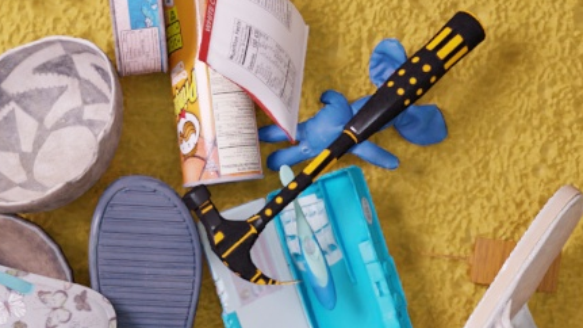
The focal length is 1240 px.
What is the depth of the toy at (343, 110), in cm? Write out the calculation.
Edges: (260, 140), (405, 54)
True size parallel to the image plane ≈ 15.5 cm
Size in the image = sqrt((405 - 260)^2 + (140 - 54)^2) = 169 px
Distance = focal length * true size / size in the image = 1240 * 15.5 / 169 = 113.7 cm
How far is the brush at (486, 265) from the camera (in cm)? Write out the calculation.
Edges: (426, 254), (559, 270)
True size parallel to the image plane ≈ 12.6 cm
Size in the image = sqrt((559 - 426)^2 + (270 - 254)^2) = 134 px
Distance = focal length * true size / size in the image = 1240 * 12.6 / 134 = 116.6 cm
